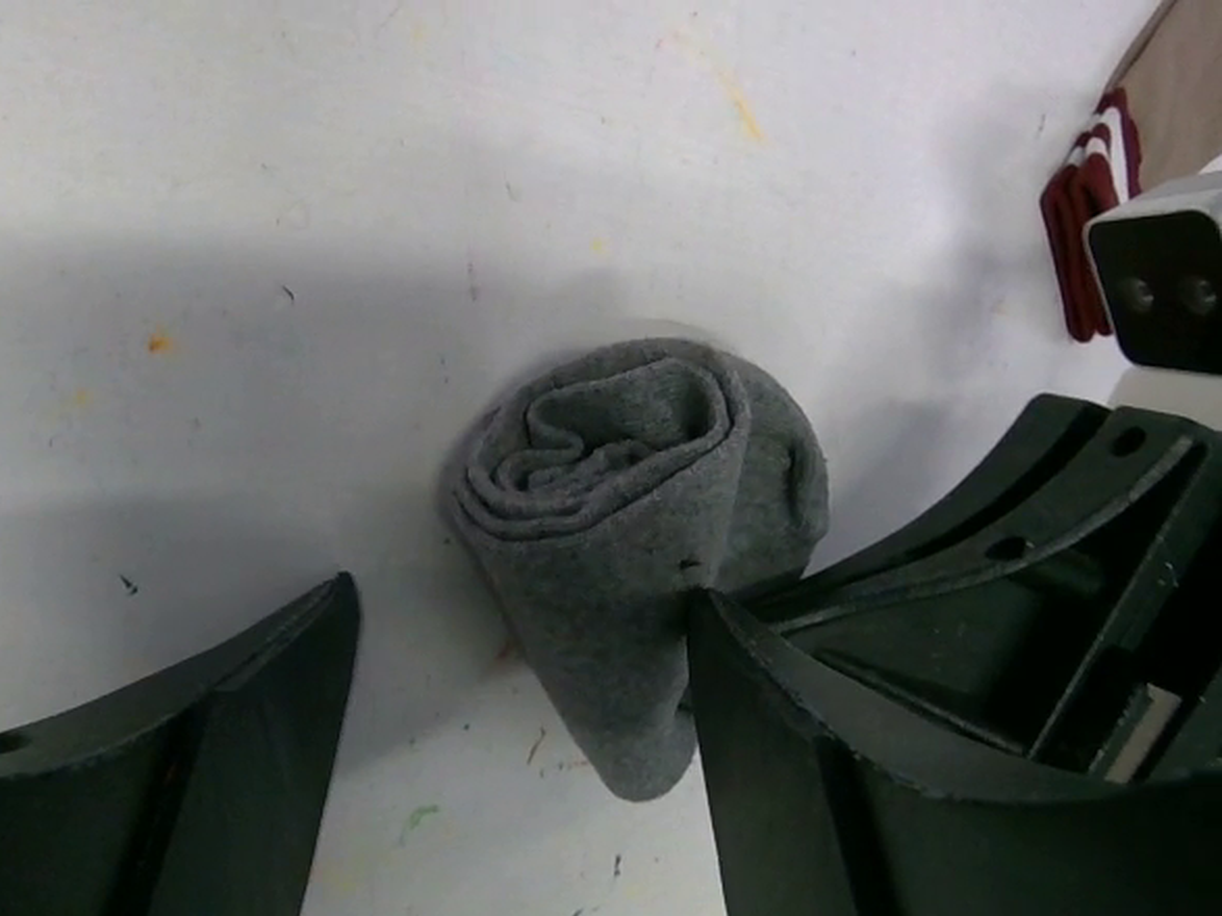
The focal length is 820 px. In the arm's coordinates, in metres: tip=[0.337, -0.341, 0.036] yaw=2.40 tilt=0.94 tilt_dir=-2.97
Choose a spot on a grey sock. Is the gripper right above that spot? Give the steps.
Grey sock: at (650, 473)
Going straight down, the gripper lands at: (513, 599)
Offset right in the image ≈ 0.019 m
Offset up in the image ≈ 0.024 m
Image right, in the arm's axes = (cos(yaw), sin(yaw)) = (cos(2.40), sin(2.40)) = (-0.737, 0.675)
Image up, in the arm's axes = (-sin(yaw), cos(yaw)) = (-0.675, -0.737)
Move = offset right × image right + offset up × image up = 0.019 × (-0.737, 0.675) + 0.024 × (-0.675, -0.737) = (-0.030, -0.005) m
Goal = tip + move = (0.337, -0.341) + (-0.030, -0.005) = (0.307, -0.346) m
Distance to move = √((-0.030)² + (-0.005)²) = 0.030 m
Lined up (within 0.02 m)? 0.030 ≥ 0.02, so no
